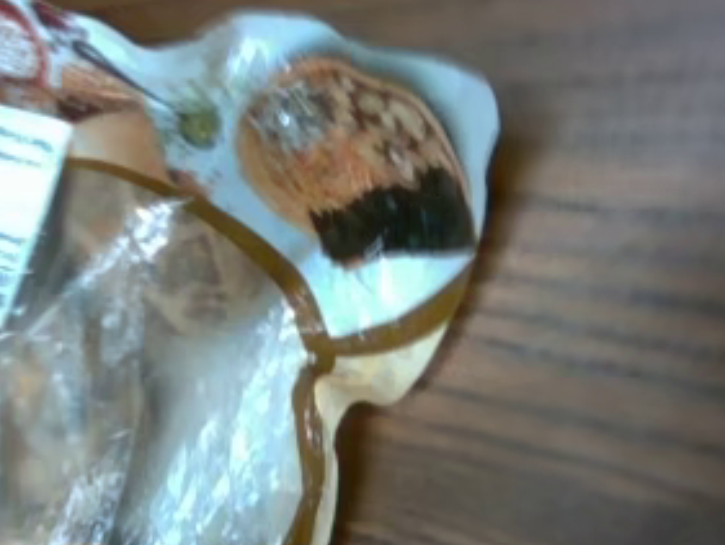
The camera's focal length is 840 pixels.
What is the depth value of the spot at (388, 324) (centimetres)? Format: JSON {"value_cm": 14.8}
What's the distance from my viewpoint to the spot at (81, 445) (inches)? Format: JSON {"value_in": 6.2}
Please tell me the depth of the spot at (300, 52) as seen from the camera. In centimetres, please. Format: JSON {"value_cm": 14.0}
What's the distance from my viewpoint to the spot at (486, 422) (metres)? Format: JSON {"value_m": 0.154}
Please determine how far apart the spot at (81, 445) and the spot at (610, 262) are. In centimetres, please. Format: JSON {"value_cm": 10.3}
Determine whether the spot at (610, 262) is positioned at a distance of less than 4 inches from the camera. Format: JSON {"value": false}
